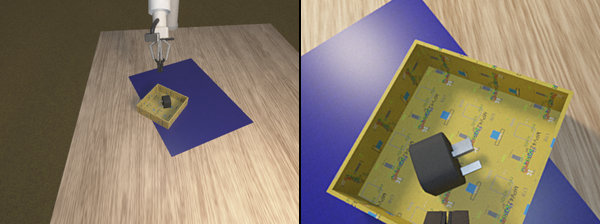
[request] Determine whether the plug at 440,163 or the tray at 461,111 is closer to the camera.
[reply] the plug
[request] Determine whether the point at 371,219 or the point at 326,1 is closer to the camera.
[reply] the point at 371,219
[request] Determine whether the point at 505,26 or the point at 506,154 is closer to the camera.
[reply] the point at 506,154
[request] Give me the depth of the point at 547,130.
[reply] 24.6 cm
